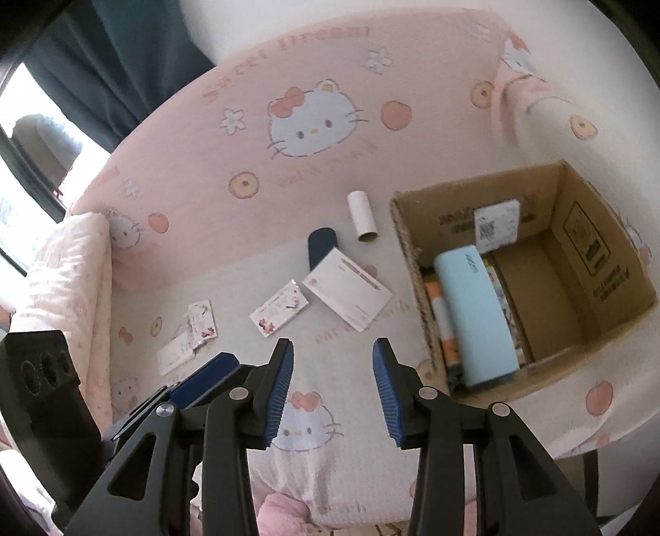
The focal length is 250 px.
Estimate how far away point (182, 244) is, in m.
0.589
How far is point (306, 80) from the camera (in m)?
0.368
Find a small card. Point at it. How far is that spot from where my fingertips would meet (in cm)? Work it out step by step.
Where the fingertips would meet: at (334, 348), depth ≈ 12.9 cm
Small card: at (351, 292), depth ≈ 44.4 cm
Forward = object depth - fingertip depth = 44.4 - 12.9 = 31.5 cm
Right of the fingertips ≈ 3.2 cm
Down from the fingertips ≈ -1.1 cm
Straight-line distance = sqrt(forward^2 + right^2 + down^2) = sqrt(31.5^2 + 3.2^2 + (-1.1)^2) = 31.7 cm
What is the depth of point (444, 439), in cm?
5.6
